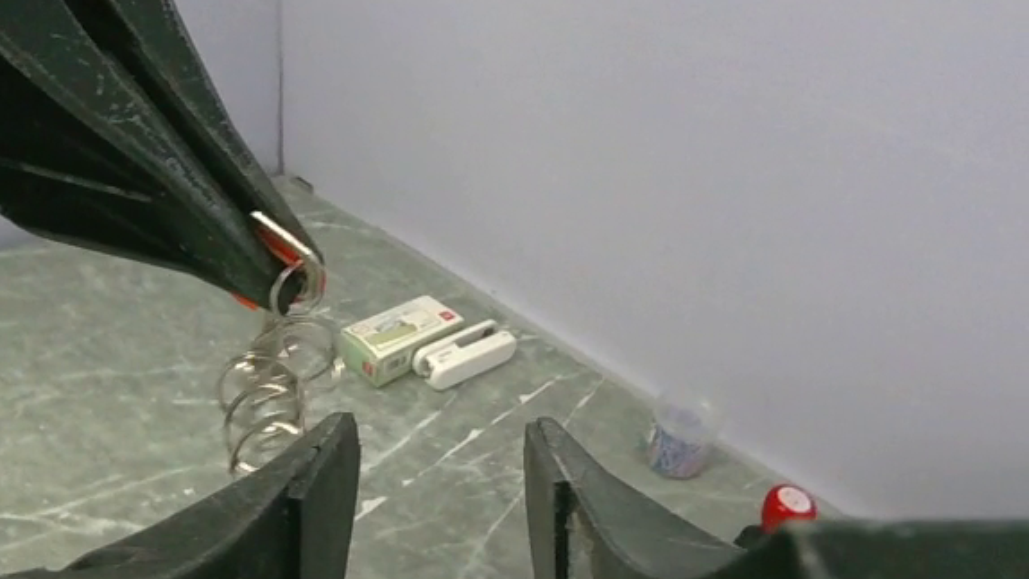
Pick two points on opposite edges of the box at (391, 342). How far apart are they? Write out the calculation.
True size ≈ 11.6 cm
Edges: (347, 365), (453, 312)
Size in pixels = √((453 − 347)² + (365 − 312)²) = 119 px
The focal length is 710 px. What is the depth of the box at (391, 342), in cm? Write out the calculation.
Distance = focal length × true size / size in pixels = 710 × 11.6 / 119 = 69.2 cm
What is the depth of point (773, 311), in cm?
60.3
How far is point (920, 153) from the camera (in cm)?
48.7
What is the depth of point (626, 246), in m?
0.676
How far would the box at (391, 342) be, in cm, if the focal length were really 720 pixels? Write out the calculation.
Distance = focal length × true size / size in pixels = 720 × 11.6 / 119 = 70.2 cm
